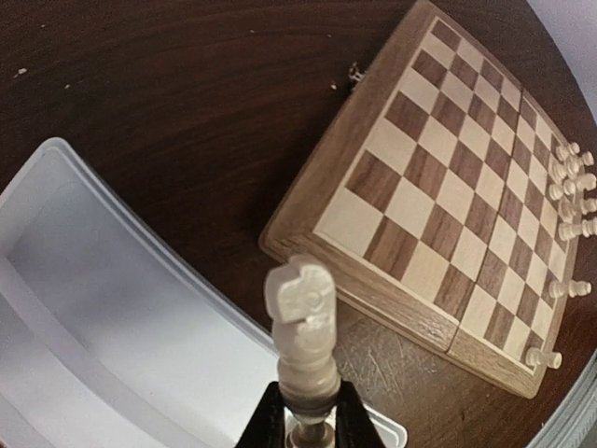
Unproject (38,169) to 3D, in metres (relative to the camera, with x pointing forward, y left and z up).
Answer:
(0.125, 0.145, 0.034)

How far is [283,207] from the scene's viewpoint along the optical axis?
6.74 inches

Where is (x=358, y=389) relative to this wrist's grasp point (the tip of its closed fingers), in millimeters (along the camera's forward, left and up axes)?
(101, -34, -54)

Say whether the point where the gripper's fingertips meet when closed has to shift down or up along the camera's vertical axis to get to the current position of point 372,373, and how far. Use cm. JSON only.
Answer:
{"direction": "down", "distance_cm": 4.4}

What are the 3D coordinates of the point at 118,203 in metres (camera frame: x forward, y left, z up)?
(0.132, 0.091, 0.014)

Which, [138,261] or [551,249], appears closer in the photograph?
[138,261]

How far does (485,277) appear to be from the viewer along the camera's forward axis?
20.5 cm

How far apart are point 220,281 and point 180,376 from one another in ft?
0.207

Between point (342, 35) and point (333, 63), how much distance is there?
3.6cm

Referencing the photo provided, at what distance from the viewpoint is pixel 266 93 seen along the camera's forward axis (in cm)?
20.4

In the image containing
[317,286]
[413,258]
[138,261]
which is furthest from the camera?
[413,258]

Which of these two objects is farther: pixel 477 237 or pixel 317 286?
pixel 477 237

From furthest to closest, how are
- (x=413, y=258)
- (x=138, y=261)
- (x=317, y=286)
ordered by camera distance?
1. (x=413, y=258)
2. (x=138, y=261)
3. (x=317, y=286)

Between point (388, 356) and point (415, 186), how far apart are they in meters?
0.118

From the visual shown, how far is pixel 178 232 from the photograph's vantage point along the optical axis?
0.177m

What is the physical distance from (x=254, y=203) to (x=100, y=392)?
0.508ft

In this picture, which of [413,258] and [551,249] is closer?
[413,258]

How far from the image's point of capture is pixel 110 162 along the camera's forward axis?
16.9cm

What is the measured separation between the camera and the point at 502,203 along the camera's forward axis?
0.221m

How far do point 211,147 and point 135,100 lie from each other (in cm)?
6.6

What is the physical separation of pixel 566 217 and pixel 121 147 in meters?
0.398

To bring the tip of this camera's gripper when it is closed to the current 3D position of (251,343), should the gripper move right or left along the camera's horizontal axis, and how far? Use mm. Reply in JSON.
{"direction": "left", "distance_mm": 34}

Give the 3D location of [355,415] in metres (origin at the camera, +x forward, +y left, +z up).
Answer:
(0.070, -0.012, -0.046)

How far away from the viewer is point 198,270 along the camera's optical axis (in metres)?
0.177

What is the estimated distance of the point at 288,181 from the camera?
20.0cm

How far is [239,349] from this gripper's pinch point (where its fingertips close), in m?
0.092

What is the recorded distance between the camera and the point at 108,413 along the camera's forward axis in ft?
0.474
